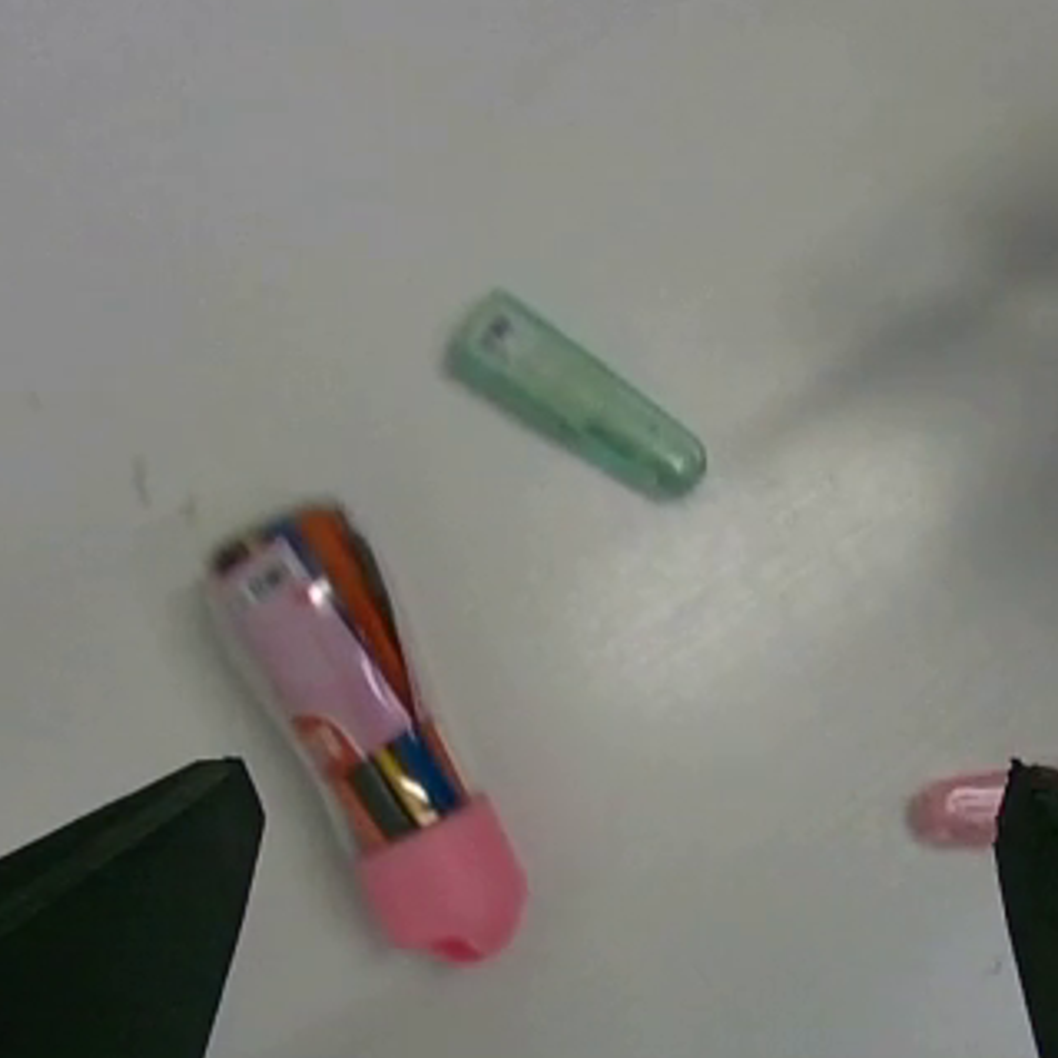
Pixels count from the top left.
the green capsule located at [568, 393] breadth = 28 millimeters
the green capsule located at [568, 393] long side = 85 millimeters
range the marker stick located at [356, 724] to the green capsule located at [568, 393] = 118 millimeters
